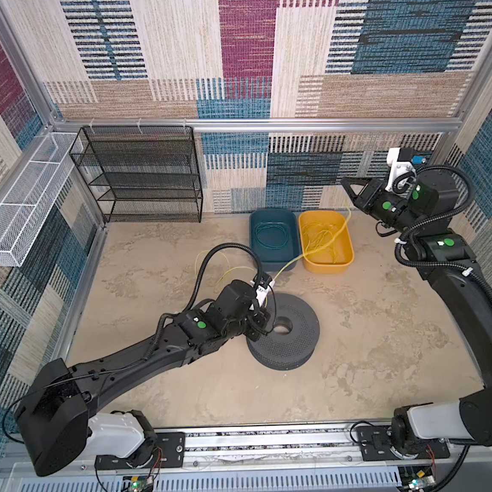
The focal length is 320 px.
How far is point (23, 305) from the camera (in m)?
0.827
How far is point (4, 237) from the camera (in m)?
0.712
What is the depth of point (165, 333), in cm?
53.8
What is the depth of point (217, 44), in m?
0.813
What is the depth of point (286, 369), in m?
0.862
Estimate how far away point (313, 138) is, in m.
1.048
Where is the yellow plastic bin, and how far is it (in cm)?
(326, 237), 113.1 cm
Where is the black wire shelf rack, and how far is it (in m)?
(132, 173), 1.122 m
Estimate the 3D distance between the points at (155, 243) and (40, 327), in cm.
43.3
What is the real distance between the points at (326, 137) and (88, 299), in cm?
92.1
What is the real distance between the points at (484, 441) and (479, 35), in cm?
93.2
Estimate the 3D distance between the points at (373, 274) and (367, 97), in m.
0.541
